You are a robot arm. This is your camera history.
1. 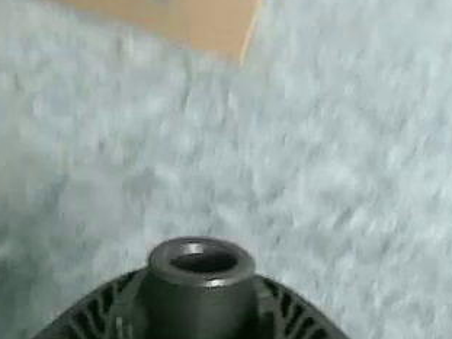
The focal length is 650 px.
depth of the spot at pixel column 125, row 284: 12 cm
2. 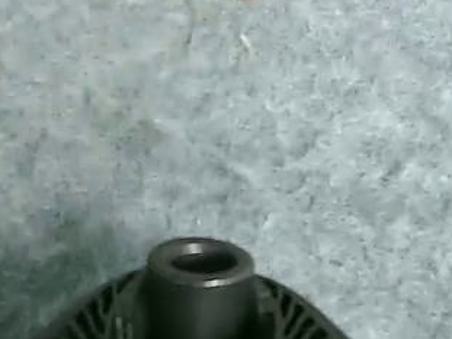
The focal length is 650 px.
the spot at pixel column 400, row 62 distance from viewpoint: 23 cm
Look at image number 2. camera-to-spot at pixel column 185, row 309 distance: 11 cm
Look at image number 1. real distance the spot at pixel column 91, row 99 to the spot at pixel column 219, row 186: 6 cm
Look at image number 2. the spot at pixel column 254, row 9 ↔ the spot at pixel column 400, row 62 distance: 6 cm
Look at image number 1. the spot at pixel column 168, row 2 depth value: 27 cm
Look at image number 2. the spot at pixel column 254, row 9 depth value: 24 cm
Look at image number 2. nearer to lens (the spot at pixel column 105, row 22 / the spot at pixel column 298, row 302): the spot at pixel column 298, row 302
